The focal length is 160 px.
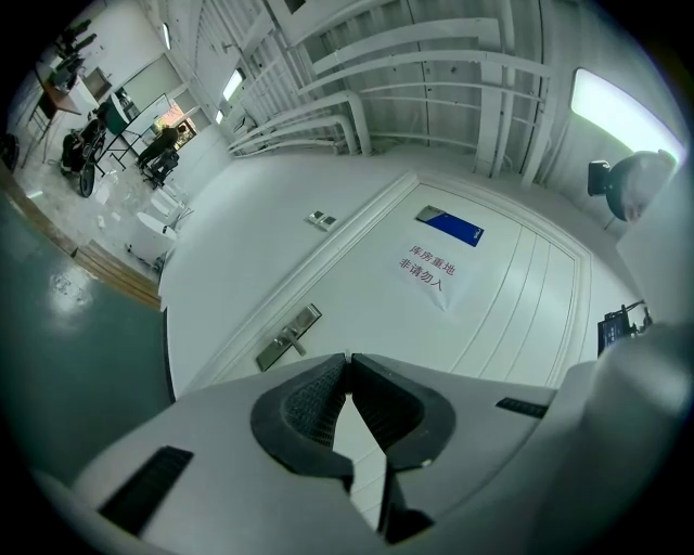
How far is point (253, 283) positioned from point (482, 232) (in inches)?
44.15

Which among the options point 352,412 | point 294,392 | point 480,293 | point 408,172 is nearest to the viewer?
point 294,392

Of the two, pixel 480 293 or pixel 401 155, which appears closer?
pixel 480 293

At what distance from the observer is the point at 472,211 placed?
0.629 m

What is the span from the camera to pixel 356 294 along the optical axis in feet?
1.996

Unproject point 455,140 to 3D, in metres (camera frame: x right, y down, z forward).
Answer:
(0.696, -0.865, 0.733)

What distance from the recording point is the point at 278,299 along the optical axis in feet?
2.235

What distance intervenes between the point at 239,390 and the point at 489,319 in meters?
0.632

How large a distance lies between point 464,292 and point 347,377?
56.0 cm

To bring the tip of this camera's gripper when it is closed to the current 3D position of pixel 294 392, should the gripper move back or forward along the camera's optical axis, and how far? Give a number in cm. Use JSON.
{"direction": "back", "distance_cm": 4.9}

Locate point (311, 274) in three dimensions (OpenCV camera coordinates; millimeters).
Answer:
(-146, -11, 700)

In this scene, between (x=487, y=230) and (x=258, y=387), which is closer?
(x=258, y=387)

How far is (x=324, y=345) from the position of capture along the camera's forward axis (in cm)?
54.7

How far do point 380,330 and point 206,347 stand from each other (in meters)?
0.915

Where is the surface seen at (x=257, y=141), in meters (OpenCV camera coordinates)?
(-1.567, -2.435, 2.217)

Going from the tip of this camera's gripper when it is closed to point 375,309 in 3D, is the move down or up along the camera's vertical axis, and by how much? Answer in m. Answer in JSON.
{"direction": "down", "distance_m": 0.058}

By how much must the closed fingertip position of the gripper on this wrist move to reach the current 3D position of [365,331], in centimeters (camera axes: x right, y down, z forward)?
(6.1, 12.7, 42.1)

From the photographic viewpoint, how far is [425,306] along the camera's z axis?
508 millimetres

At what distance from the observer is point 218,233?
1332 millimetres

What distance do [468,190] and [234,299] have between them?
1.383 metres

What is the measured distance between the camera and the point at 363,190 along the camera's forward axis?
3.023 feet

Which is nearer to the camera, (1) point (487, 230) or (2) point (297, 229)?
(1) point (487, 230)

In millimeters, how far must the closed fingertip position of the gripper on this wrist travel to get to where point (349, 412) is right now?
476

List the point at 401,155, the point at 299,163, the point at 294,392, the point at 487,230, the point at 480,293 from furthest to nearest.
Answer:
the point at 299,163, the point at 401,155, the point at 487,230, the point at 480,293, the point at 294,392

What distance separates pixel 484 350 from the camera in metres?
0.383

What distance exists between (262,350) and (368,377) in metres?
0.667

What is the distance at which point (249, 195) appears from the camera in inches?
60.39
